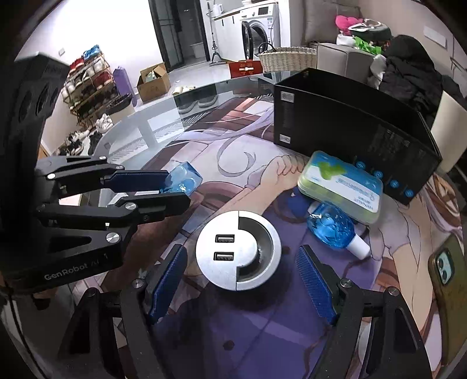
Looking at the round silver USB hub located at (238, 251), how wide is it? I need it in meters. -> 0.057 meters
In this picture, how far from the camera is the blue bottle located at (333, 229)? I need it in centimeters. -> 12.5 centimeters
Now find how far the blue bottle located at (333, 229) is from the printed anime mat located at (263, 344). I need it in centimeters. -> 9.9 centimeters
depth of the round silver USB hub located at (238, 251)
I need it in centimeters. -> 11.3 centimeters
